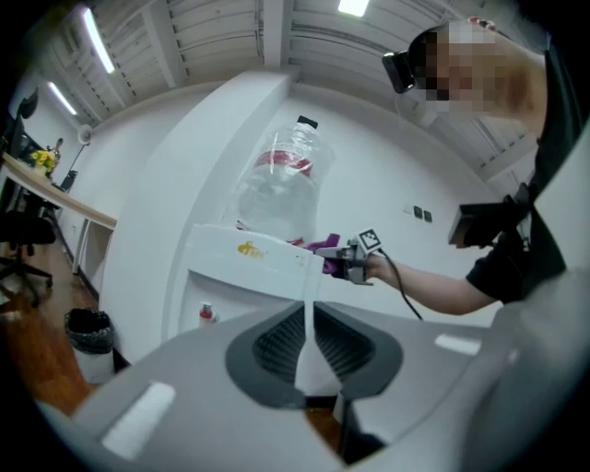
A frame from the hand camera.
How much distance separates the camera from the dispenser near (244, 276)? A rough figure will do. Answer in a sentence. Answer: The dispenser near (244, 276) has a depth from the camera of 243 mm.
Estimate the camera's range to point (334, 224). A rough figure will do. Answer in a sentence. Answer: From the viewpoint of this photo, point (334, 224) is 742 mm away.
So how far away from us is point (299, 192) in this picture? A rough figure will do. Answer in a sentence. Answer: The distance between the lens and point (299, 192) is 365 mm.
what depth is point (248, 115) at
A rough figure will do. Answer in a sentence. Answer: Seen from the camera, point (248, 115) lies at a depth of 647 mm.
What's the distance to point (213, 212) from the camera position? A rough figure will do. Answer in a sentence. Answer: The range from the camera to point (213, 212) is 613 mm.
What's the z-distance of point (413, 213) from the camera? A rough figure will do. Answer in a sentence. Answer: The scene depth at point (413, 213) is 856 mm.
From this vantage point, how far off is point (361, 143)? A rough figure will do. Answer in a sentence. Answer: From the viewpoint of this photo, point (361, 143) is 990 mm away.
Are the camera and point (217, 286) more than 200 mm apart? Answer: yes
